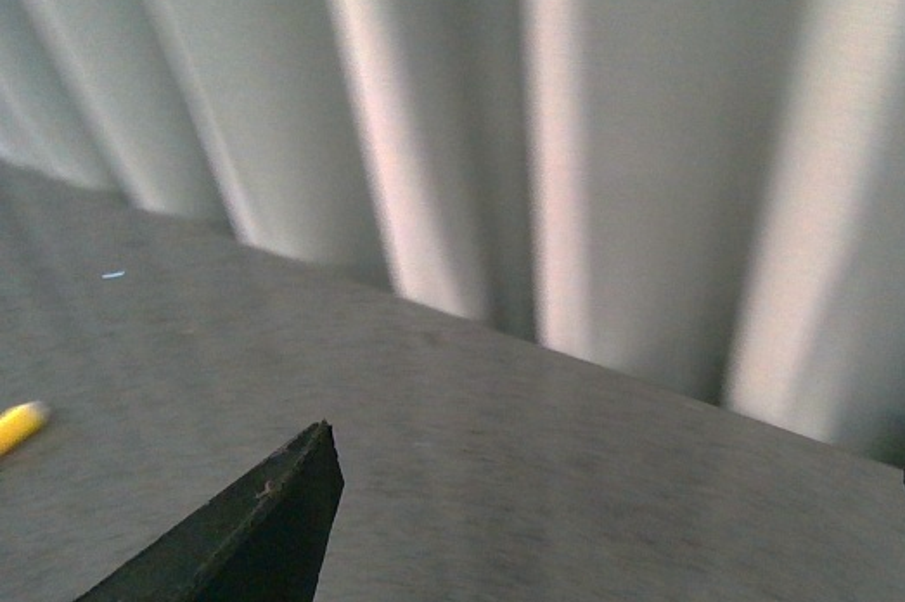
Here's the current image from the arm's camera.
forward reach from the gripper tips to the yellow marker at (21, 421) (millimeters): 226
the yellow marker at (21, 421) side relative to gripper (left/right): left
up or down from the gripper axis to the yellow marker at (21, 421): down
